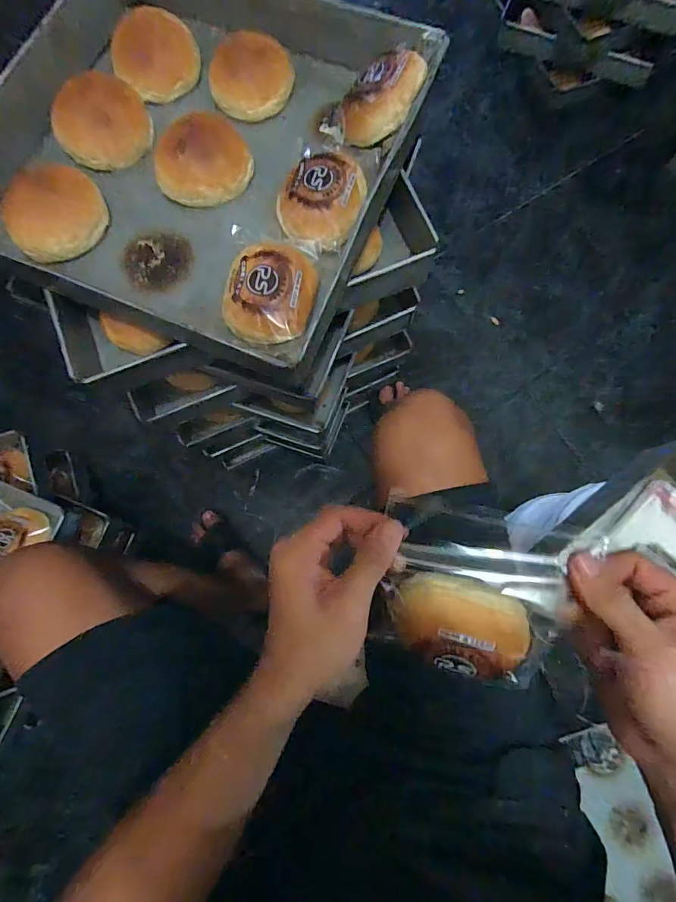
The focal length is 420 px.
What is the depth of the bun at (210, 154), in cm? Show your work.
Edge pixels: (153, 160), (253, 160)
True size ~ 10.6 cm
Size in pixels = 253 - 153 = 100 px
Depth = focal length * true size / size in pixels = 420 * 10.6 / 100 = 44.5 cm
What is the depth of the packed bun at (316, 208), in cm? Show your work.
Edge pixels: (322, 152), (322, 252)
True size ~ 10.3 cm
Size in pixels = 252 - 152 = 100 px
Depth = focal length * true size / size in pixels = 420 * 10.3 / 100 = 43.3 cm
